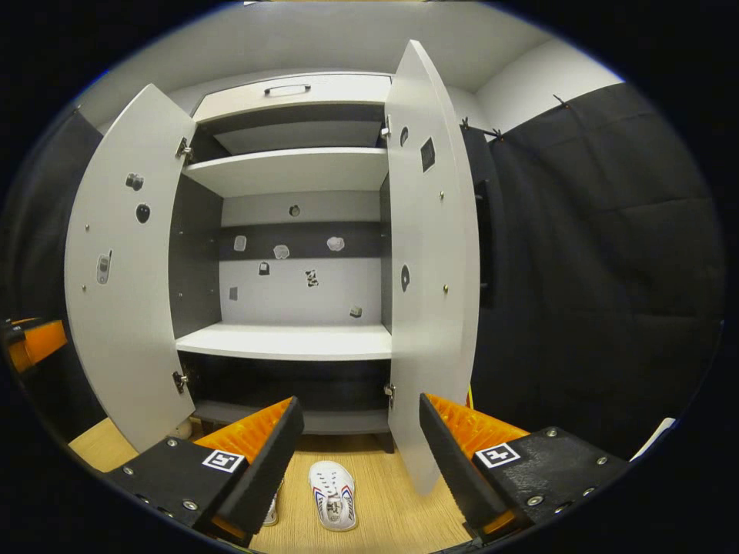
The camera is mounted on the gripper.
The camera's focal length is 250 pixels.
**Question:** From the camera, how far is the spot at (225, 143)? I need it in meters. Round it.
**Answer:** 0.55 m

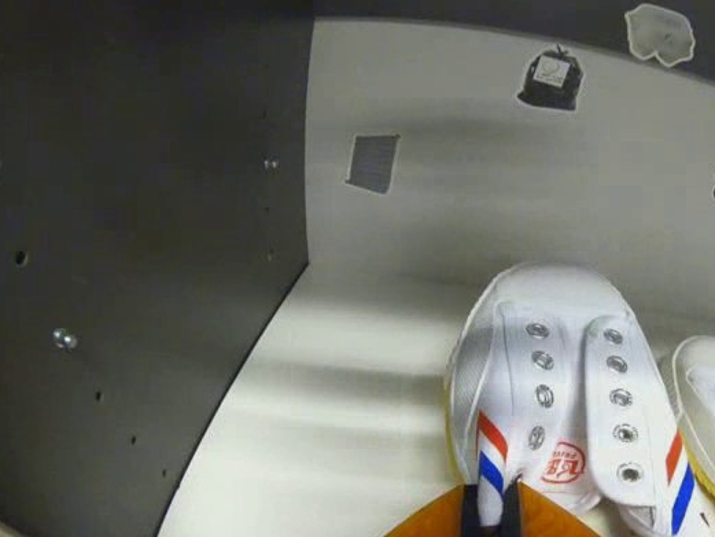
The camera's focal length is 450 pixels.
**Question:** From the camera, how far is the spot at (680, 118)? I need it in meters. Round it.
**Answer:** 0.21 m

